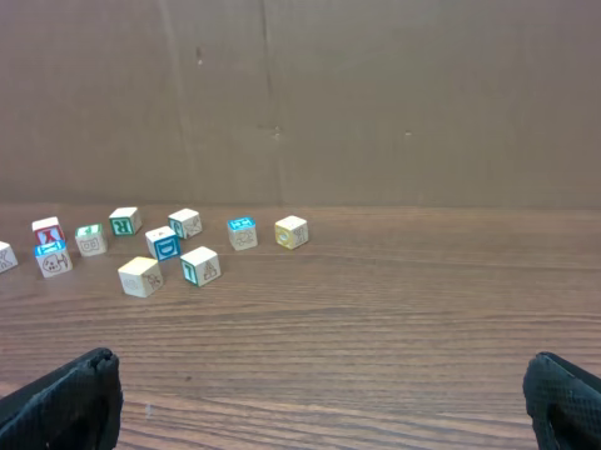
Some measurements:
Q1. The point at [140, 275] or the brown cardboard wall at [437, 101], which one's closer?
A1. the point at [140, 275]

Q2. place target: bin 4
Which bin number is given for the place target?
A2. The place target is bin 4.

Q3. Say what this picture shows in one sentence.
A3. A gripper's view of a wooden surface with small lettered blocks scattered on its left side, in front of a plain brown wall.

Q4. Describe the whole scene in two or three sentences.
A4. A dark brown wood-grain surface runs back to a plain brownish panel with a few marks on it. Small white and pale cubes with coloured letters and faces sit toward the back left, while the right side is empty. Two black gripper fingers poke in at the lower corners.

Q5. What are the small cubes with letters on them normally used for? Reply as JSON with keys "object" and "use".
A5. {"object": "letter blocks", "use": "children's play, stacking and learning letters"}

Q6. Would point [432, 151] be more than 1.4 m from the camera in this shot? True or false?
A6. false

